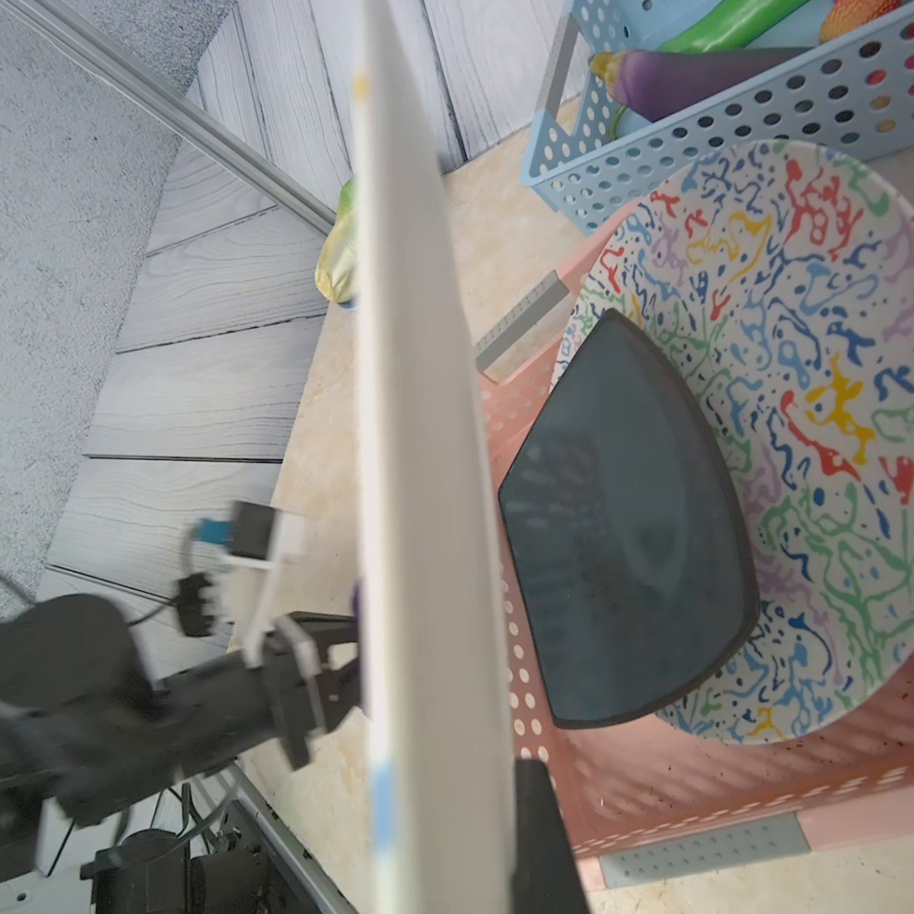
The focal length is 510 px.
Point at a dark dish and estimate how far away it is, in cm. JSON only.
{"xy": [621, 539], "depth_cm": 26.7}
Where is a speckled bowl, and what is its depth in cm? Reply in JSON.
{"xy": [835, 355], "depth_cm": 18.1}
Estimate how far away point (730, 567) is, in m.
0.209
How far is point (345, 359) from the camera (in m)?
0.669
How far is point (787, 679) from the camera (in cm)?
20.1
